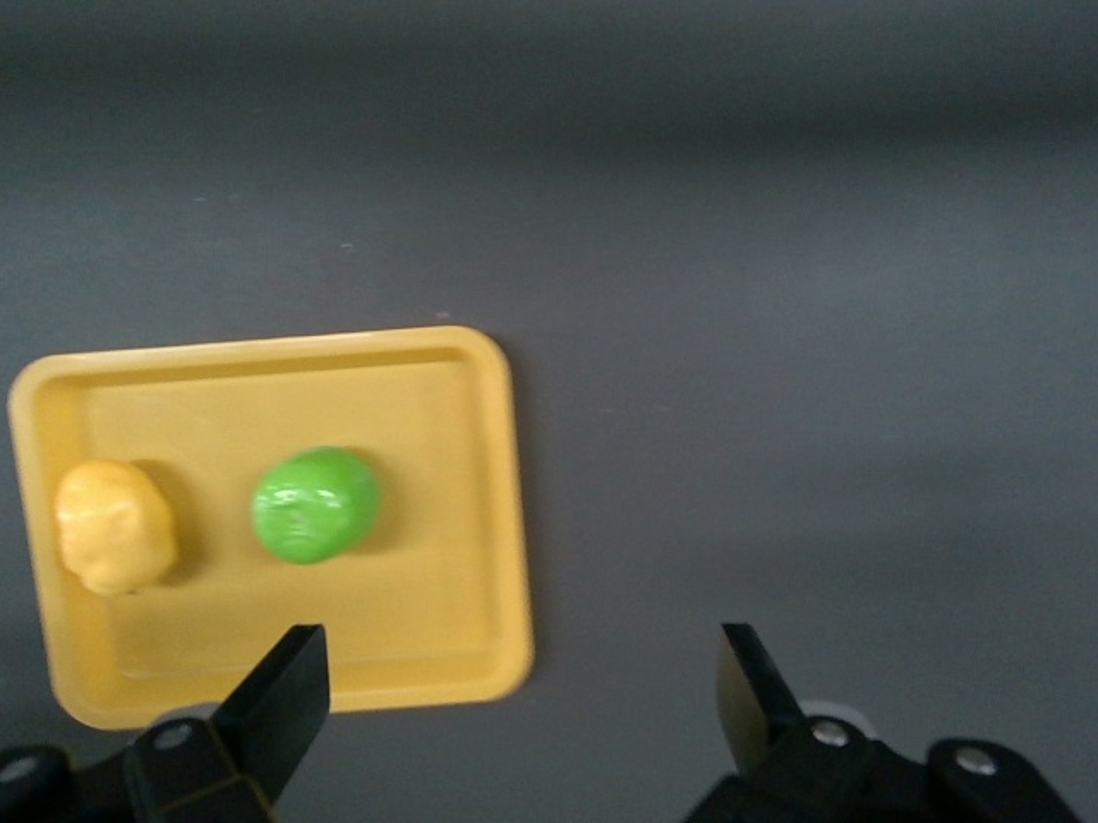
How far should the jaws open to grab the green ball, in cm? 7.9
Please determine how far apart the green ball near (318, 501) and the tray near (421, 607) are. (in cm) 11.8
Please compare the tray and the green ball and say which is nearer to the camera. green ball
